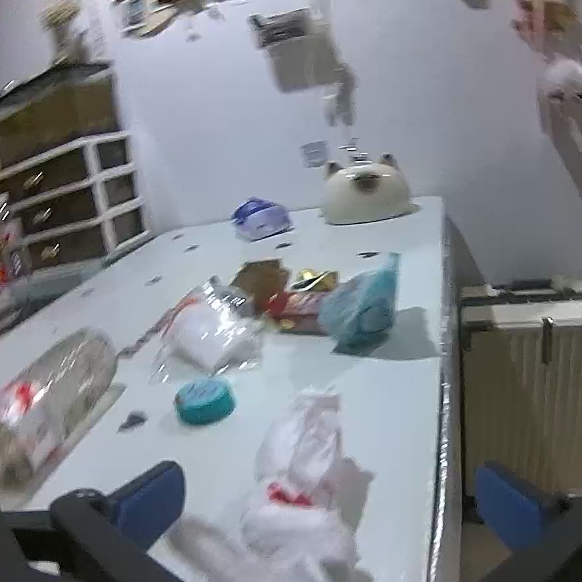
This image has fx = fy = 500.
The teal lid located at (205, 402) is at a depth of 0.385 m.
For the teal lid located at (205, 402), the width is 0.051 m.
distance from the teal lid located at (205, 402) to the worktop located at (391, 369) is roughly 0.156 m
